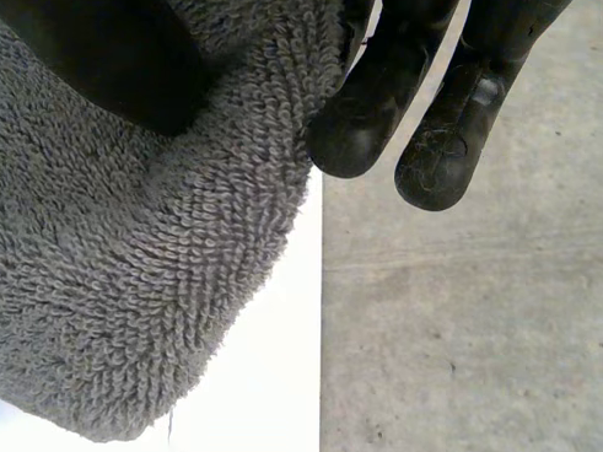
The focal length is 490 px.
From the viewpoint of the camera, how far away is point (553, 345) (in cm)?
53.1

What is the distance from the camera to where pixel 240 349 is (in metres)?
0.483

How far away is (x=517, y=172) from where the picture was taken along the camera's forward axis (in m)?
0.607

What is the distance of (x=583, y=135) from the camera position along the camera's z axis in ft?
1.917

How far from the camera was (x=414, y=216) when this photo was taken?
65.1 cm

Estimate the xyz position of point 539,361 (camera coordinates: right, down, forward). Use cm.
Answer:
(25.6, 14.6, 53.3)

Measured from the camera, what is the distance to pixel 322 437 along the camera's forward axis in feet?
2.004

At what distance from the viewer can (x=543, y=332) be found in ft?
1.770

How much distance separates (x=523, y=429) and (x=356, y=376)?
0.193 metres

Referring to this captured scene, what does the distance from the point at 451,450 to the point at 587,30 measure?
0.544 m

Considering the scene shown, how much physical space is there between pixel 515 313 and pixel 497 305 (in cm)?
2.0

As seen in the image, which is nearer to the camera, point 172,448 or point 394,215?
point 172,448

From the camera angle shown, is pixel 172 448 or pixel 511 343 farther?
pixel 511 343

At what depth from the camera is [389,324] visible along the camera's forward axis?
2.036 ft

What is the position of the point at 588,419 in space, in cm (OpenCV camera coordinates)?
(28.7, 19.3, 49.8)

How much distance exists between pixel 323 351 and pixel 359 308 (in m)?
0.074

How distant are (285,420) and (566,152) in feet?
1.494

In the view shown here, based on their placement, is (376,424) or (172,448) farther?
(376,424)

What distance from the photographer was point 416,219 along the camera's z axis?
0.649 metres

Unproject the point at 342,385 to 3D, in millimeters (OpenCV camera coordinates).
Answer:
(51, 202, 623)

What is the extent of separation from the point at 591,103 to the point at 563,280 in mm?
222
